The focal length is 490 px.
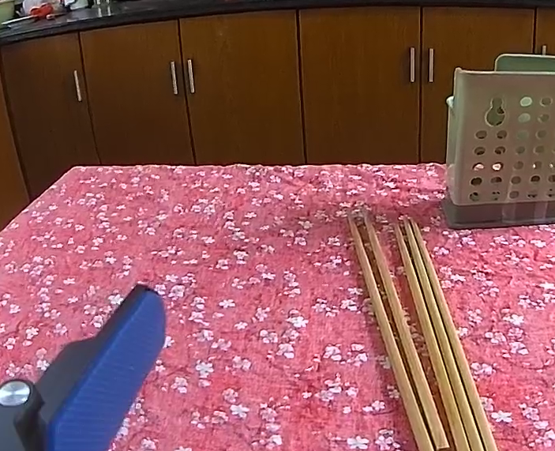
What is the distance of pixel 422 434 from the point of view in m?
0.233

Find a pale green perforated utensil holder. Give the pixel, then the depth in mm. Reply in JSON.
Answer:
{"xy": [523, 142], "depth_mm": 361}

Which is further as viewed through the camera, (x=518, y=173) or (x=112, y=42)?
(x=112, y=42)

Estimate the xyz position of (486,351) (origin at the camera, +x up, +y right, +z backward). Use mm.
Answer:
(-84, 129, -282)

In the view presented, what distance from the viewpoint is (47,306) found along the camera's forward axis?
1.184ft

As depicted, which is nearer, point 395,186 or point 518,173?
point 518,173

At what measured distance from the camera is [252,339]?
322 millimetres

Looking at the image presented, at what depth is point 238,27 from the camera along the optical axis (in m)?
1.414

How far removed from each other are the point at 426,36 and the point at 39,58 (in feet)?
4.439

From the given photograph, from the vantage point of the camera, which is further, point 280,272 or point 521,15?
point 521,15

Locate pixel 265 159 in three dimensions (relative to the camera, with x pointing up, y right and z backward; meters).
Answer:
(0.219, -0.041, -1.628)

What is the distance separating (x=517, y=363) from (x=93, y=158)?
1697 mm

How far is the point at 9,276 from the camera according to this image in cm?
39.9

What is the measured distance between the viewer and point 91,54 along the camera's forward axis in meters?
1.513

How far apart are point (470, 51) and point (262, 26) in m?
0.659

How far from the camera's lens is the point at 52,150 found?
1.718m

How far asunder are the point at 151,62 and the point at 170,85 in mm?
103

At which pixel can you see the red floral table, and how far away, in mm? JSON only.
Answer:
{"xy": [228, 287], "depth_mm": 373}

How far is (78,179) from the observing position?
0.580 meters
